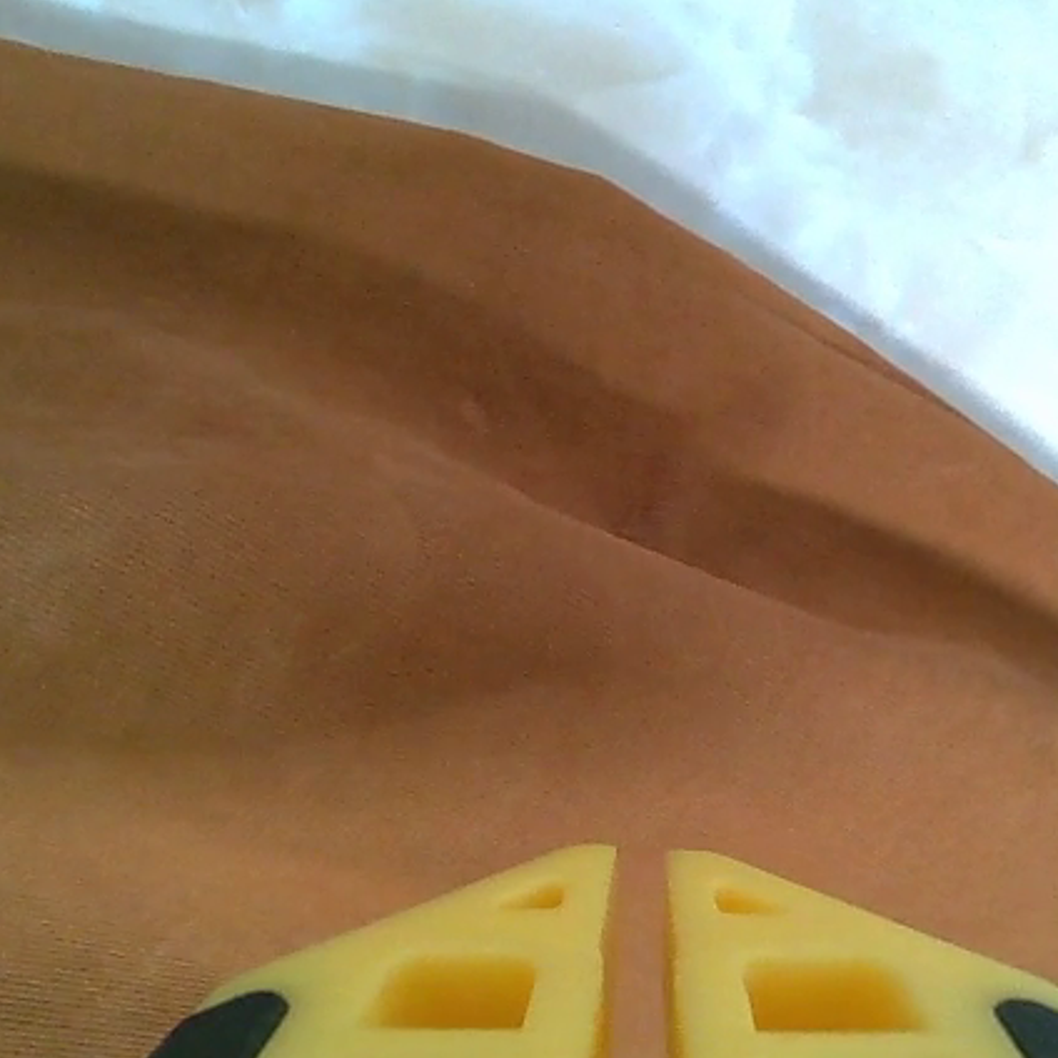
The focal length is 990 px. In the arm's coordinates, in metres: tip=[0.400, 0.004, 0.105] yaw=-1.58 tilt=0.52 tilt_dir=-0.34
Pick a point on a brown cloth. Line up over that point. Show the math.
Brown cloth: pixel (368, 522)
Spot straight below the gripper: (563, 749)
Offset right in the picture ~ -0.033 m
Offset up in the picture ~ 0.039 m
Picture right, in the arm's axes = (cos(yaw), sin(yaw)) = (cos(-1.58), sin(-1.58)) = (-0.009, -1.000)
Picture up, in the arm's axes = (-sin(yaw), cos(yaw)) = (1.000, -0.009)
Move = offset right * picture right + offset up * picture up = -0.033 * (-0.009, -1.000) + 0.039 * (1.000, -0.009) = (0.039, 0.033) m
Target = tip + move = (0.400, 0.004) + (0.039, 0.033) = (0.439, 0.037) m
Distance to move = sqrt(0.039**2 + 0.033**2) = 0.051 m
Lined up already (within 0.02 m)? 0.051 >= 0.02, so no
